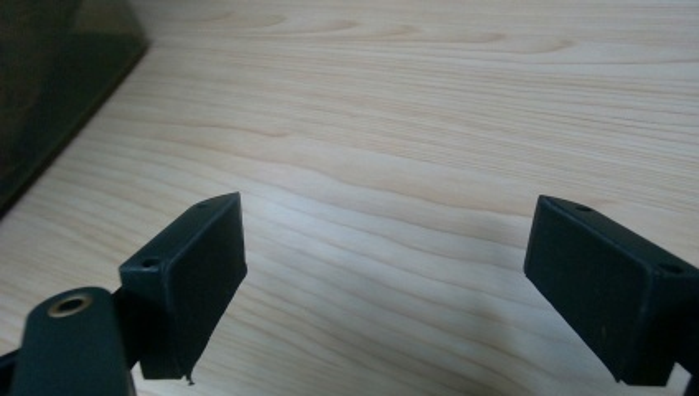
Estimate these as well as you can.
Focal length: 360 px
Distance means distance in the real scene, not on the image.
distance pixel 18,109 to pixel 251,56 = 0.12 m
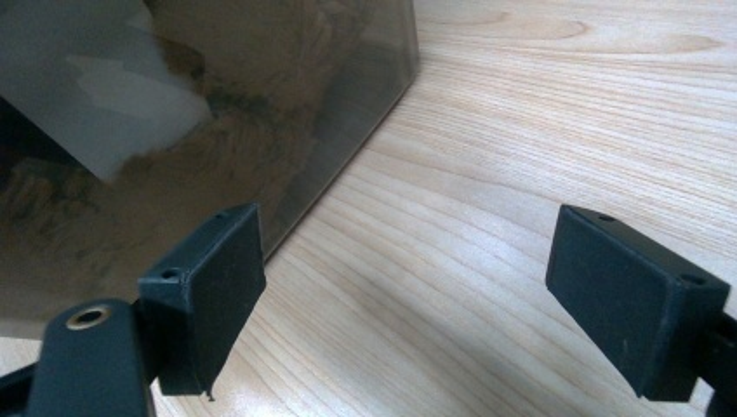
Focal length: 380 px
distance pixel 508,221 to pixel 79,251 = 0.14 m
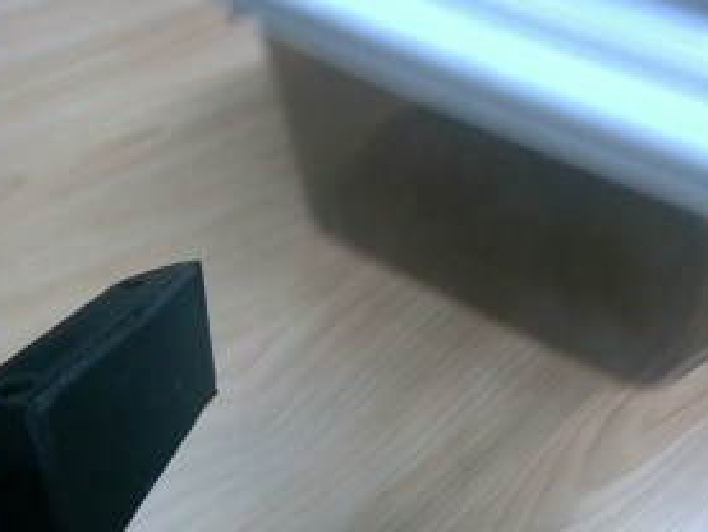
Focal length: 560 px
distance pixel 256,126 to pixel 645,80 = 0.23 m
